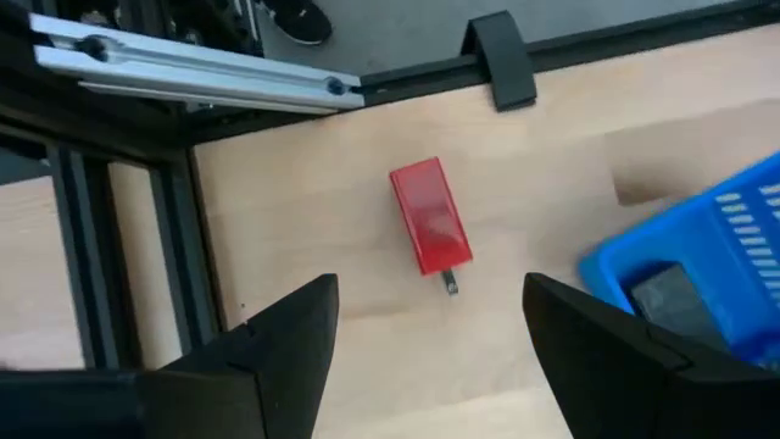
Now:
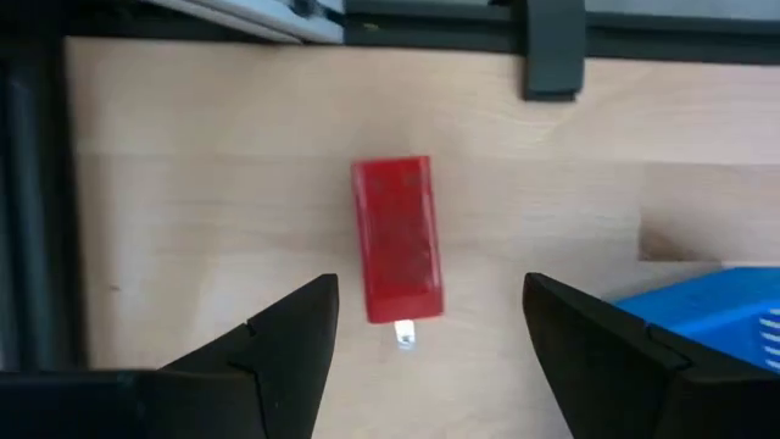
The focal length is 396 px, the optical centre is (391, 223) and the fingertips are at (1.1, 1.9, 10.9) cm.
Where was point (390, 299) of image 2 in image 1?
[433, 254]
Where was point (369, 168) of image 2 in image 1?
[399, 174]
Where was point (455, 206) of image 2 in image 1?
[468, 196]
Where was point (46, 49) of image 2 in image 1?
[185, 155]
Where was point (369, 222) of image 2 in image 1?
[409, 207]
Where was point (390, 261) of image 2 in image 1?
[426, 229]
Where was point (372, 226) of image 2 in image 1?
[411, 209]
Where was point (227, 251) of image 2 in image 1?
[316, 263]
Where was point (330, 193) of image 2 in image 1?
[379, 205]
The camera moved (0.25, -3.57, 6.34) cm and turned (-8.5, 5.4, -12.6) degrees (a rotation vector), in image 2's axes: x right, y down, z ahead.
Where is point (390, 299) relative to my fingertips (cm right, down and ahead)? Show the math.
In image 1: (433, 254)
Lens distortion: small
Without the rotation = (433, 254) rotated by (8.5, -5.4, 12.6) degrees = (394, 200)
Shift in y = 200 - 299 = -99 px
Pixels from centre = 200 - 223 = -23 px
Depth = (focal length * move down - pixels from centre * move ahead) / shift = (396 * (-3.57) - (-23) * 6.34) / (-99) = (-1413.72 - (-145.82)) / (-99) = -1267.9 / (-99) = 12.8 cm
Right of the camera = (x - centre x) * depth / focal length = (390 - 391) * 12.8 / 396 = 0.0 cm
Down from the camera = (y - centre y) * depth / focal length = (299 - 223) * 12.8 / 396 = 2.5 cm
From the fingertips = (right, down, depth) - fingertips = (0.0, 2.5, 12.8) - (1.1, 1.9, 10.9) = (-1.1, 0.6, 1.9) cm
Is that point where the fingertips would close? maybe
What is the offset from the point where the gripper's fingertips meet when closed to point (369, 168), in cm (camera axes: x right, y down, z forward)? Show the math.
In image 1: (399, 174)
Lens distortion: small
Without the rotation = (399, 174) rotated by (8.5, -5.4, 12.6) degrees = (379, 112)
Shift in y = 112 - 168 = -56 px
Pixels from centre = 112 - 223 = -111 px
Depth = (focal length * move down - pixels from centre * move ahead) / shift = (396 * (-3.57) - (-111) * 6.34) / (-56) = (-1413.72 - (-703.74)) / (-56) = -709.98 / (-56) = 12.7 cm
Right of the camera = (x - centre x) * depth / focal length = (369 - 391) * 12.7 / 396 = -0.7 cm
Down from the camera = (y - centre y) * depth / focal length = (168 - 223) * 12.7 / 396 = -1.8 cm
From the fingertips = (right, down, depth) - fingertips = (-0.7, -1.8, 12.7) - (1.1, 1.9, 10.9) = (-1.8, -3.7, 1.8) cm
Is that point where the fingertips would close? no
